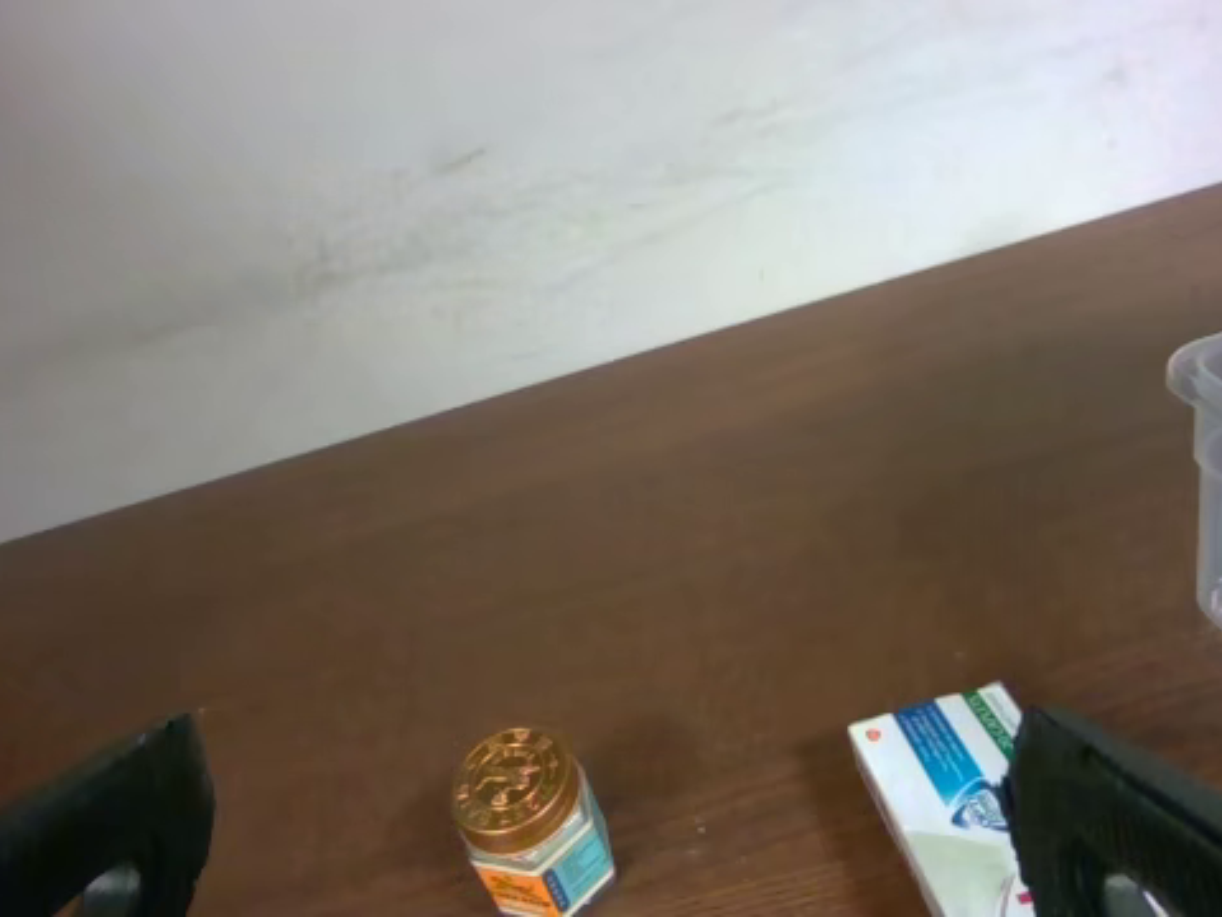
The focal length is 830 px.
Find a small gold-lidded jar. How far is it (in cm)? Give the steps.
Pixel: (530, 824)
Edges: (470, 851), (594, 799)
Apparent size = sqrt((594 - 470)^2 + (851 - 799)^2) = 134 px
Real size ≈ 3.9 cm
Depth = focal length * real size / apparent size = 830 * 3.9 / 134 = 24.2 cm
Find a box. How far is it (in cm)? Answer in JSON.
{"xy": [933, 750], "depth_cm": 24.6}
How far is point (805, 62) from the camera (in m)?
0.54
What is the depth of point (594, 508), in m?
0.46
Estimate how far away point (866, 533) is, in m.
0.38
